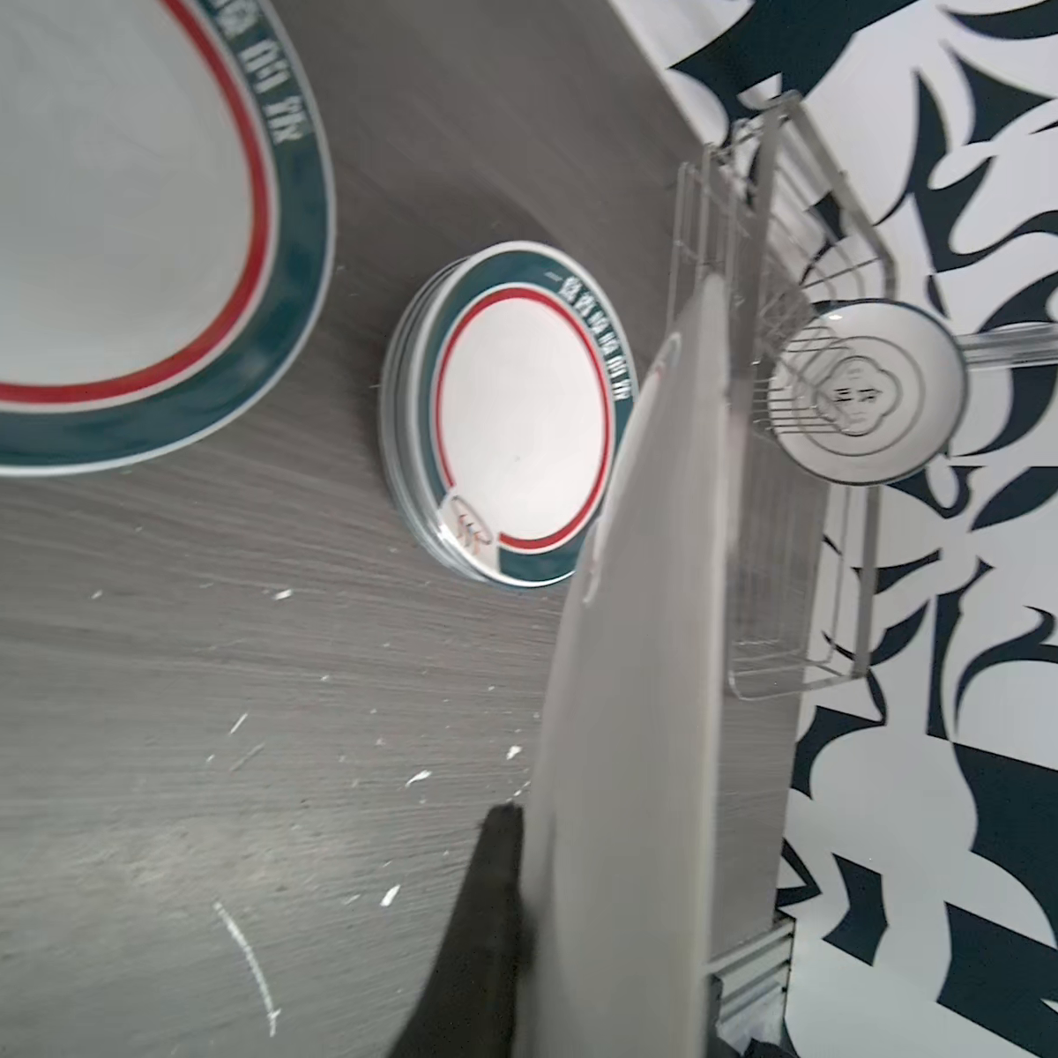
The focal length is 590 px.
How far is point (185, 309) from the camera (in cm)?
22.4
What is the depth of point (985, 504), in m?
0.752
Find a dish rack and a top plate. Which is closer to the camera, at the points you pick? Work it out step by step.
Dish rack: pixel (800, 516), depth ~ 74.9 cm
Top plate: pixel (7, 236), depth ~ 19.1 cm
Depths: 19.1 < 74.9
Closer: top plate
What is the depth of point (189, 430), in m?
0.212
